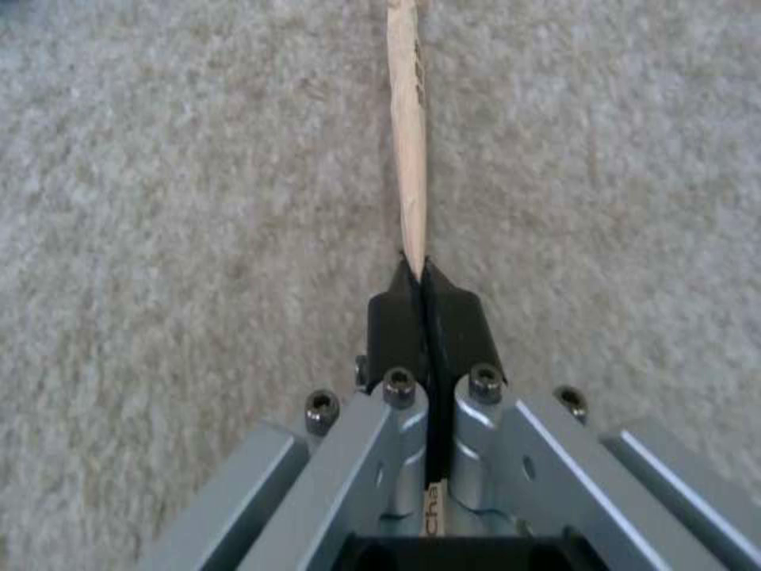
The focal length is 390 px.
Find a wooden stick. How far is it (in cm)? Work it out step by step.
Location: (405, 62)
Endpoints: (394, 140), (425, 139)
Apparent size = sqrt((425 - 394)^2 + (140 - 139)^2) = 31 px
Real size ≈ 1.1 cm
Distance = focal length * real size / apparent size = 390 * 1.1 / 31 = 13.8 cm
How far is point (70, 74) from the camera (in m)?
0.16
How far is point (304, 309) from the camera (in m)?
0.13
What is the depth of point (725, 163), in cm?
13.0
